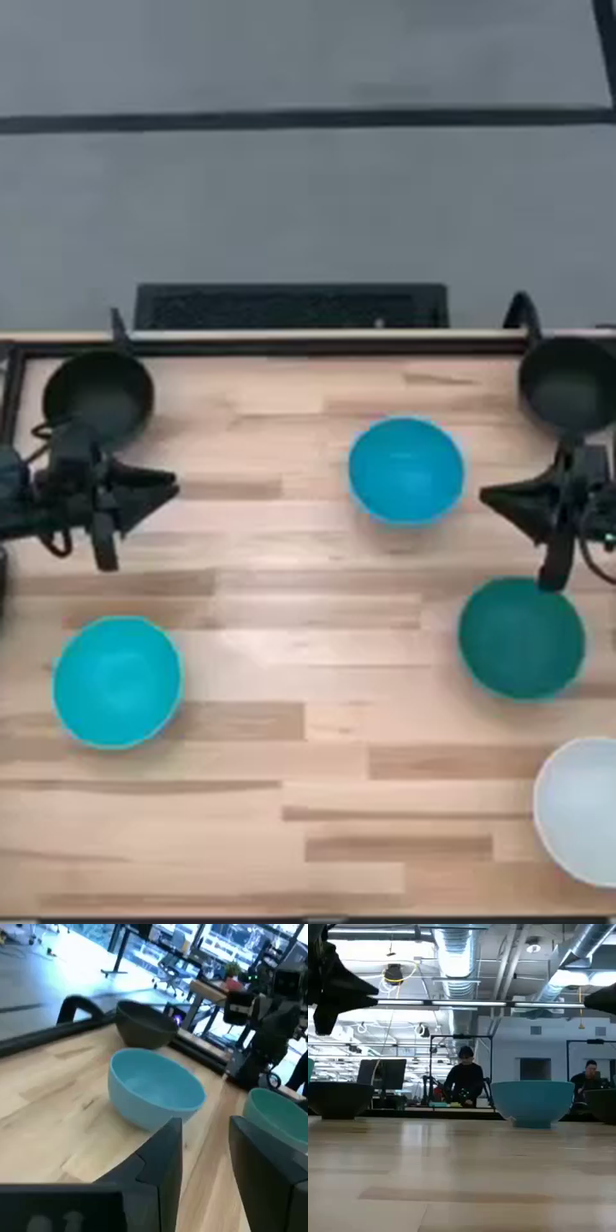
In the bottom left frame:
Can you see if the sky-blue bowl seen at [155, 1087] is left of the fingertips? Yep
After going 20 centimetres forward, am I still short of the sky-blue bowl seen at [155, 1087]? Yep
